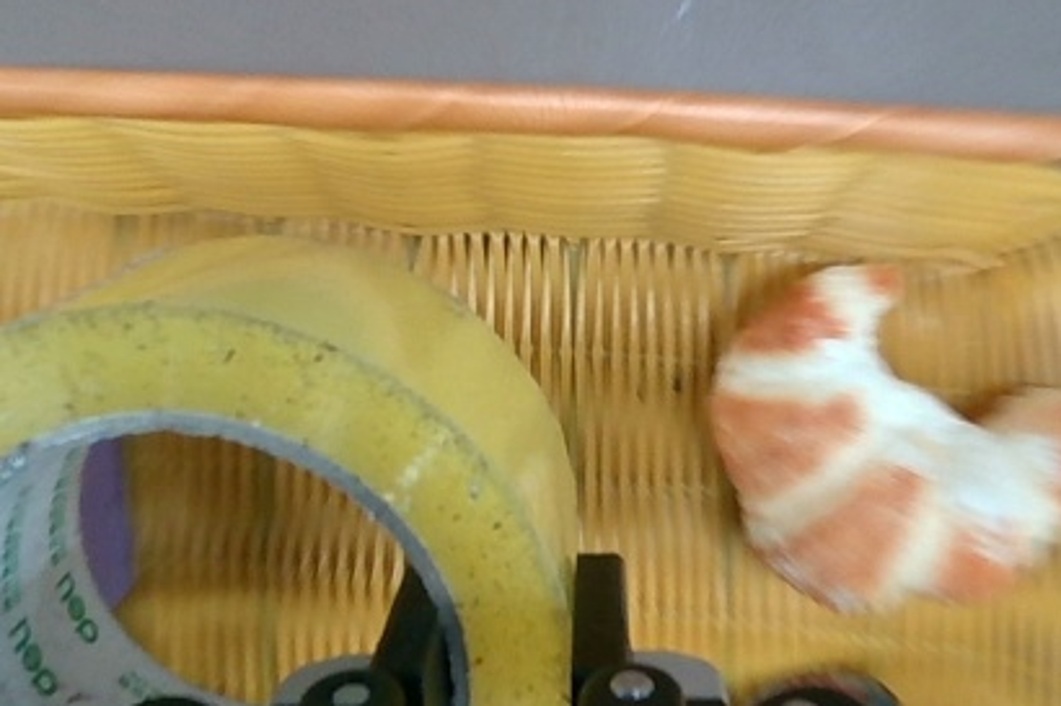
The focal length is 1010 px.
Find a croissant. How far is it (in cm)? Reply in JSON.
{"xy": [888, 440], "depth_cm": 25.3}
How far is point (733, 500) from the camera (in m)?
0.298
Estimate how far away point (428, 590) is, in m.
0.135
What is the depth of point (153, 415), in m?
0.124
